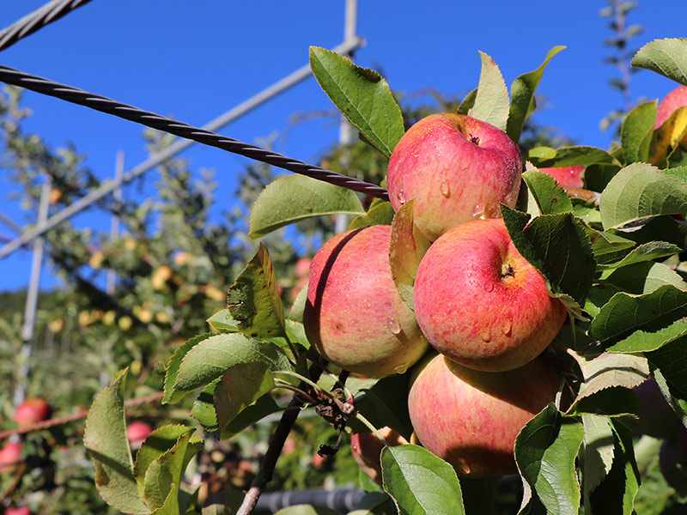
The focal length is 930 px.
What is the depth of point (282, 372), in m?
0.494
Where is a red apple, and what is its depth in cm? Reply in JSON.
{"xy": [484, 299], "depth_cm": 44.8}
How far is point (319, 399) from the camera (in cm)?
50.8
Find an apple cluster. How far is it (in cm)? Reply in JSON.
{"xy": [448, 296], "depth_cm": 45.4}
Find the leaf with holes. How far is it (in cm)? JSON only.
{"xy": [299, 202], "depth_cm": 55.6}
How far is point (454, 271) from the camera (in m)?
0.455
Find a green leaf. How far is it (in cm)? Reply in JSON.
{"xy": [222, 360], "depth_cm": 49.2}
